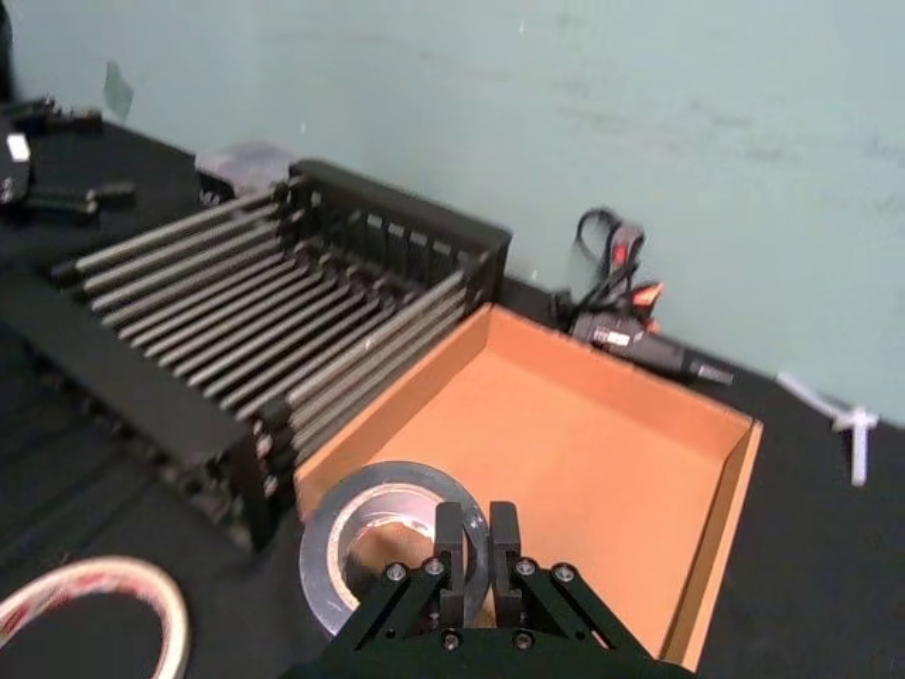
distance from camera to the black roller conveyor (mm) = 401
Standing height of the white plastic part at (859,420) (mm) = 25
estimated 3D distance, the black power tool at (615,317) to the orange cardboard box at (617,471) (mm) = 129
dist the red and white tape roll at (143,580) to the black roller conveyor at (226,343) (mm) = 179
